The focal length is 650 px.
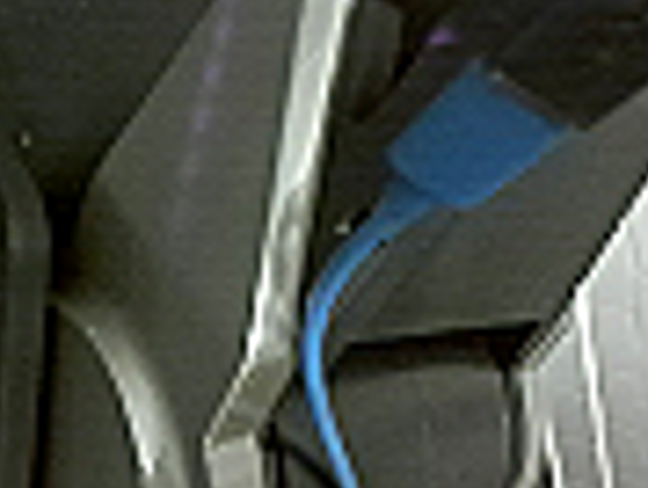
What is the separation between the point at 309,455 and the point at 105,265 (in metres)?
0.067

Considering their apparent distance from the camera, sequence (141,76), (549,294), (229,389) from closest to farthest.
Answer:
(229,389) → (549,294) → (141,76)

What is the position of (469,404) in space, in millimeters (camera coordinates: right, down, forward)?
(44, 50, 208)

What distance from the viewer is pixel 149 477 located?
0.441 feet

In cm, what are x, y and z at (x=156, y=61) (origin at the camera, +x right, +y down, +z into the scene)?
(-6.9, -7.5, 26.8)

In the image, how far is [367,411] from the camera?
17.3 cm

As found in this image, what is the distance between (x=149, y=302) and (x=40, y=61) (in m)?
0.134

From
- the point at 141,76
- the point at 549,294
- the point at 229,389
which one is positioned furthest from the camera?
the point at 141,76

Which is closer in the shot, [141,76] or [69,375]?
[69,375]

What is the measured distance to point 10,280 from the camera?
0.145 metres

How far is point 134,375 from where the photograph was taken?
0.141m

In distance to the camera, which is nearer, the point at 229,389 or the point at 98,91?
the point at 229,389

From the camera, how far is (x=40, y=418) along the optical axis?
0.160m

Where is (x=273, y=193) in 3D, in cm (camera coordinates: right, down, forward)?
(-1.1, -1.0, 13.4)

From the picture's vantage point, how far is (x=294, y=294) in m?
0.134

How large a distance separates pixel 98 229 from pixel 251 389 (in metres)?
0.057

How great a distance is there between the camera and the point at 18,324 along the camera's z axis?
14.6 cm

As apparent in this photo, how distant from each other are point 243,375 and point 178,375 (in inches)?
0.66

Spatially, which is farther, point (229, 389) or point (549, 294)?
point (549, 294)

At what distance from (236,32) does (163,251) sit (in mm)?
49

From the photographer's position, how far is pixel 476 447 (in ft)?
0.689

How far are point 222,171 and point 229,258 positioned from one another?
0.019 metres

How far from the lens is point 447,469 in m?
0.198
